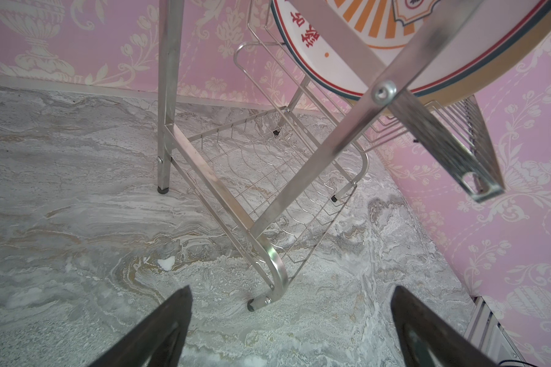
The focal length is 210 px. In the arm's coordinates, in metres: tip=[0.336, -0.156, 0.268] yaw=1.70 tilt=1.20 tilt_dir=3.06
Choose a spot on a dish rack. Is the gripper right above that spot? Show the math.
Dish rack: at (170, 80)
Spot straight below the gripper: (197, 335)
Offset right in the picture ~ -0.106 m
Offset up in the picture ~ 0.175 m
Picture right, in the arm's axes = (cos(yaw), sin(yaw)) = (cos(1.70), sin(1.70)) = (-0.129, 0.992)
Picture up, in the arm's axes = (-sin(yaw), cos(yaw)) = (-0.992, -0.129)
Move = offset right * picture right + offset up * picture up = -0.106 * (-0.129, 0.992) + 0.175 * (-0.992, -0.129) = (-0.160, -0.128) m
Goal = tip + move = (0.336, -0.156) + (-0.160, -0.128) = (0.176, -0.284) m
Distance to move = sqrt((-0.160)**2 + (-0.128)**2) = 0.205 m
Lined up (within 0.02 m)? 0.205 >= 0.02, so no
